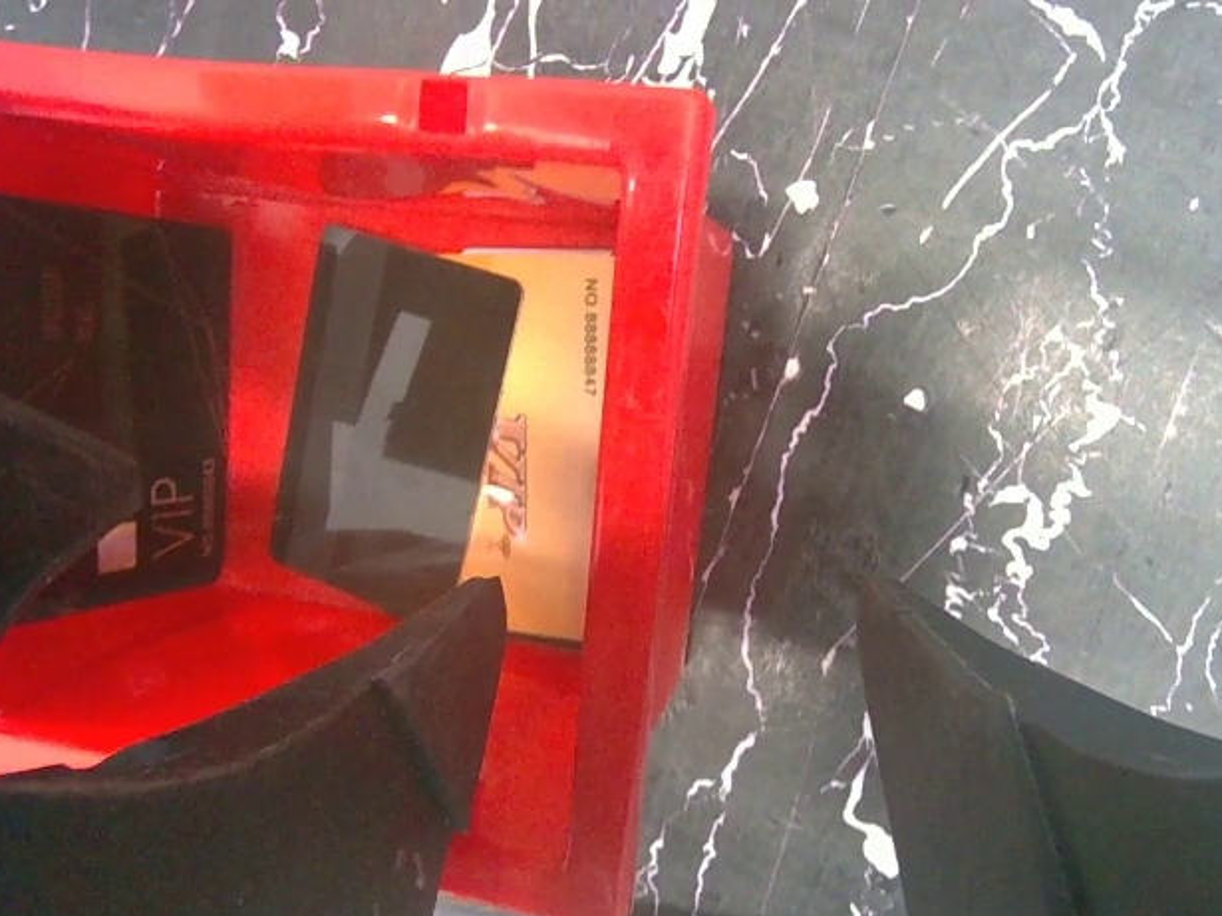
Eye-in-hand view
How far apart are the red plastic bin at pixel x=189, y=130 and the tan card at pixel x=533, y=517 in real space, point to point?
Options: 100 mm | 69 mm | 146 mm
100 mm
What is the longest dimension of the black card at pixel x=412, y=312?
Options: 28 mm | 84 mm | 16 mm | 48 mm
84 mm
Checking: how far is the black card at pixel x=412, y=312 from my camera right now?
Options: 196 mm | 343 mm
196 mm
